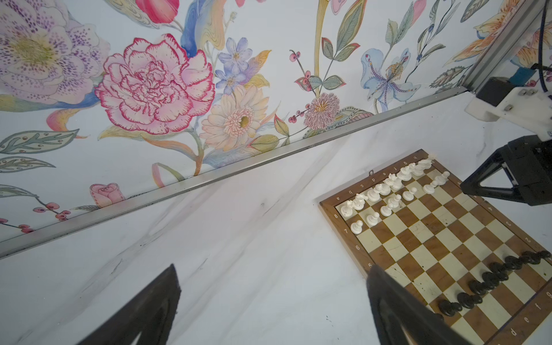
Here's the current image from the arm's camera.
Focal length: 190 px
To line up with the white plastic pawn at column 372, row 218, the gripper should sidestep right.
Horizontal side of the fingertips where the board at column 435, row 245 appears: right
